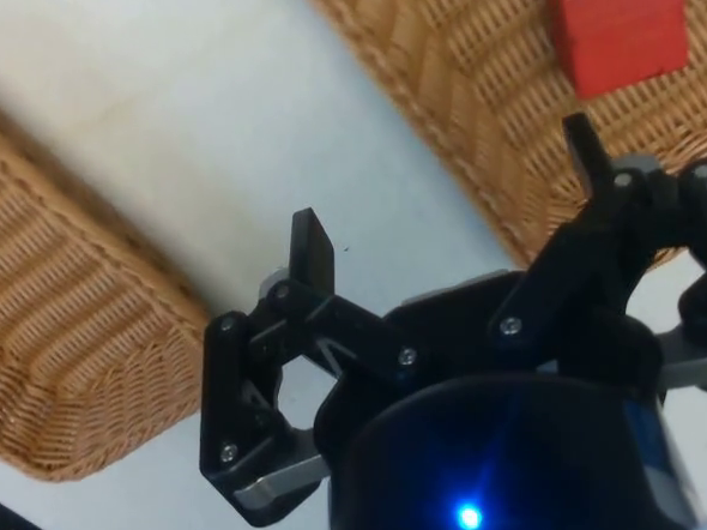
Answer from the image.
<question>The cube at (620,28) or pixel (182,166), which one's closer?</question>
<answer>The cube at (620,28)</answer>
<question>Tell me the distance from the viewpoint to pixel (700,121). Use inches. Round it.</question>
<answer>16 in</answer>
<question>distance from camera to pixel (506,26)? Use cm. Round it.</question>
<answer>38 cm</answer>
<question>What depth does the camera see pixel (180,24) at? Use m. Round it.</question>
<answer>0.40 m</answer>
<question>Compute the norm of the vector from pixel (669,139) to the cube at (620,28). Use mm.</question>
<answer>104 mm</answer>
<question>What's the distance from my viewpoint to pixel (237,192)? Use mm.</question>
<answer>453 mm</answer>
